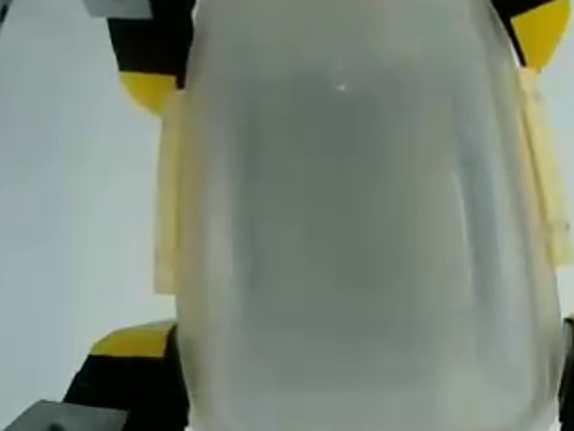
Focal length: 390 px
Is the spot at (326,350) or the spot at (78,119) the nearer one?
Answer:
The spot at (326,350) is in front.
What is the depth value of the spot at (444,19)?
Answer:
The spot at (444,19) sits about 5.5 inches away.
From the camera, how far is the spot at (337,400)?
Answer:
About 5.5 inches.
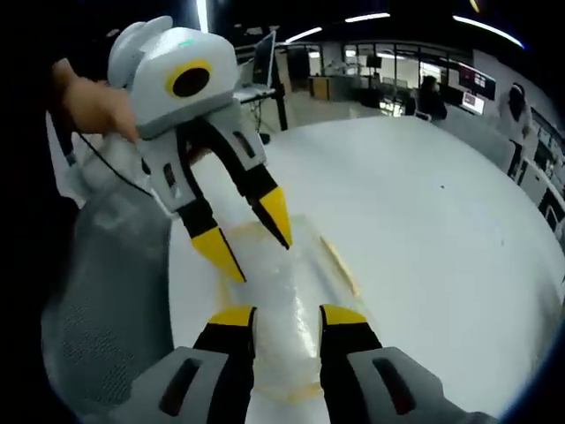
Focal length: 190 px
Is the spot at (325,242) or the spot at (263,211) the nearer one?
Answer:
The spot at (263,211) is in front.
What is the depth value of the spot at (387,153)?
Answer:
The spot at (387,153) sits about 17.6 inches away.
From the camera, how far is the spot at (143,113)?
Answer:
About 2.9 inches.
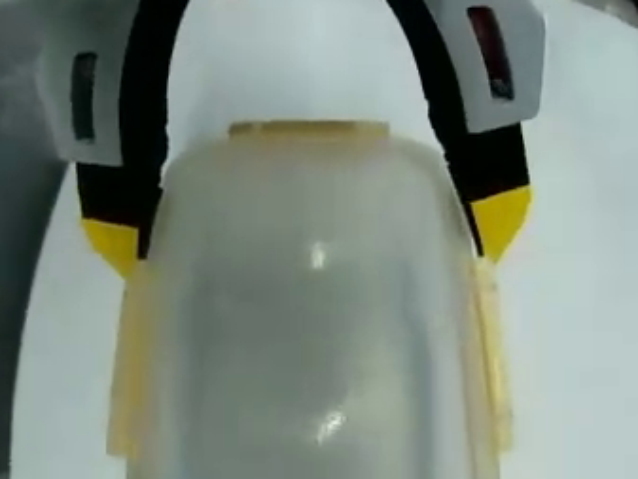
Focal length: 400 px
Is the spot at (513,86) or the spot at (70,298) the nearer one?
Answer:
The spot at (513,86) is in front.
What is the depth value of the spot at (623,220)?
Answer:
The spot at (623,220) sits about 9.4 inches away.
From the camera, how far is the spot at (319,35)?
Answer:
About 12.8 inches.
